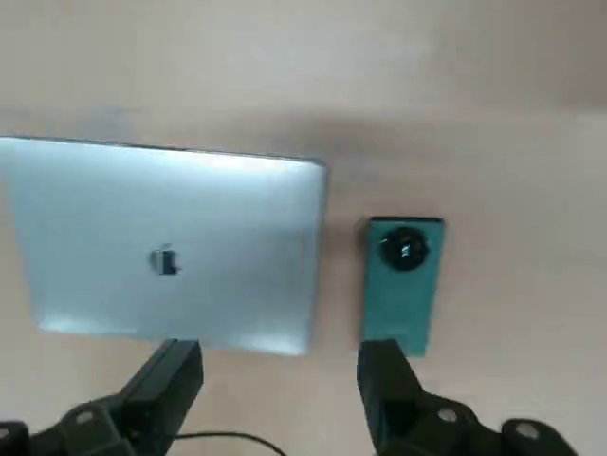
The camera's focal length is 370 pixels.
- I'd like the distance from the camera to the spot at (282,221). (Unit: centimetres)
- Roughly 35.2 cm.
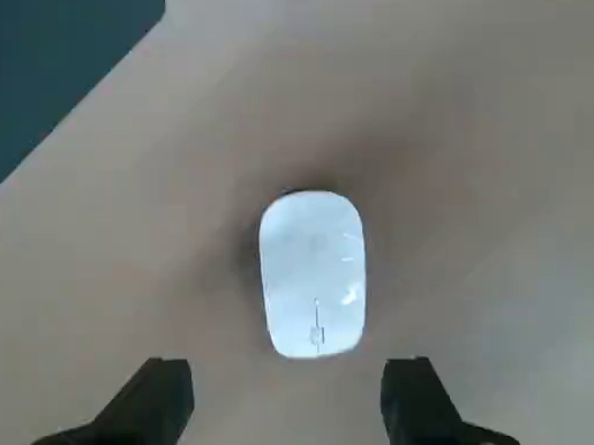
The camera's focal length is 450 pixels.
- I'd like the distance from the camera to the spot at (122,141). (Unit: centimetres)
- Roughly 23.3 cm.
